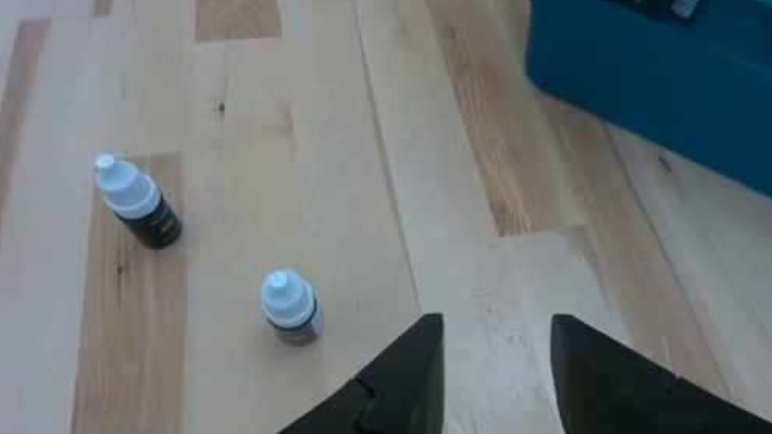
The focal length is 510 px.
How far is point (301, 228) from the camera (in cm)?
22.8
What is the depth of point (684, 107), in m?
0.246
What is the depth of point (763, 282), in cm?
24.2
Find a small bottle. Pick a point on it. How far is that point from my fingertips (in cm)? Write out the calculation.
Where the fingertips would meet: at (497, 332), depth ≈ 10.9 cm
Small bottle: at (132, 196), depth ≈ 18.6 cm
Ahead = object depth − fingertip depth = 18.6 − 10.9 = 7.7 cm
Right of the fingertips ≈ -12.8 cm
Down from the fingertips ≈ -3.7 cm
Distance = √(ahead² + right² + down²) = √(7.7² + (-12.8)² + (-3.7)²) = 15.4 cm
